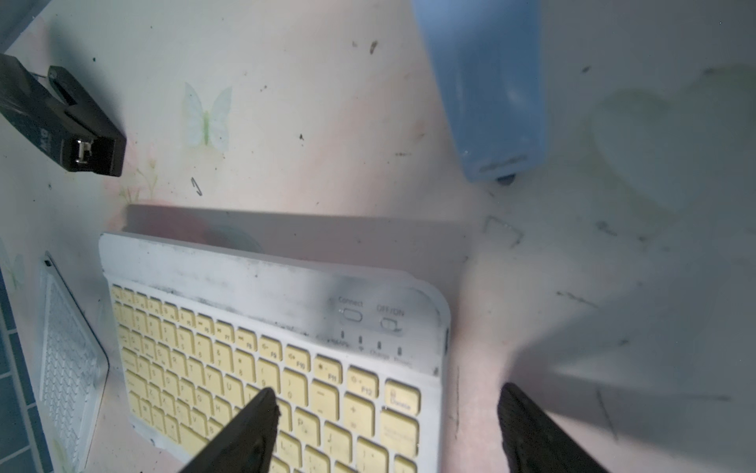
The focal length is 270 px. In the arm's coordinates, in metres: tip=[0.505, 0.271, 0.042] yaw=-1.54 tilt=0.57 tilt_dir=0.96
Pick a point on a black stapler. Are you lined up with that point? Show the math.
Black stapler: pixel (69, 129)
Where the gripper would land: (391, 384)
Gap right in the image ≈ -0.223 m
Gap up in the image ≈ 0.107 m
Image right, in the arm's axes = (cos(yaw), sin(yaw)) = (cos(-1.54), sin(-1.54)) = (0.031, -1.000)
Image up, in the arm's axes = (-sin(yaw), cos(yaw)) = (1.000, 0.031)
Move = gap right × image right + gap up × image up = -0.223 × (0.031, -1.000) + 0.107 × (1.000, 0.031) = (0.100, 0.226) m
Goal = tip + move = (0.505, 0.271) + (0.100, 0.226) = (0.605, 0.497) m
Length of the move = √(0.100² + 0.226²) = 0.247 m
Lined up (within 0.02 m)? 0.247 ≥ 0.02, so no
